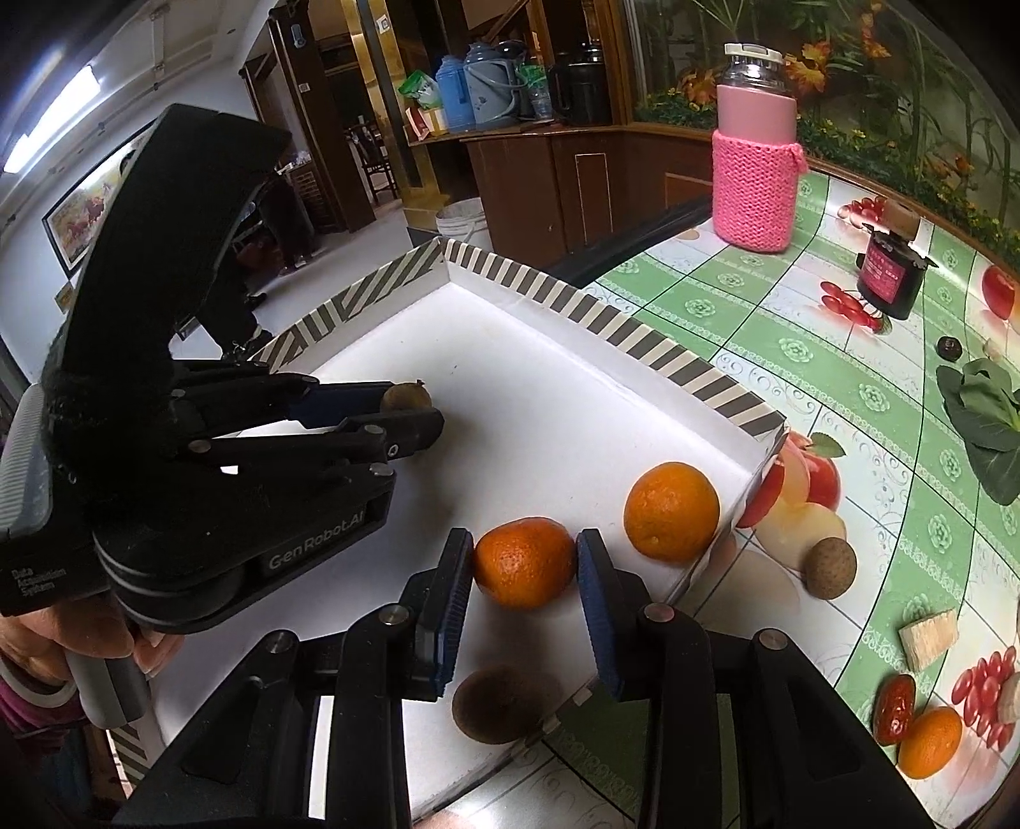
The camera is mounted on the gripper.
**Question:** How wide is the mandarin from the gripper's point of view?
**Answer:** 29 mm

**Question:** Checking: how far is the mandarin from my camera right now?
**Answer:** 105 mm

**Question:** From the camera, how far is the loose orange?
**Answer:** 114 mm

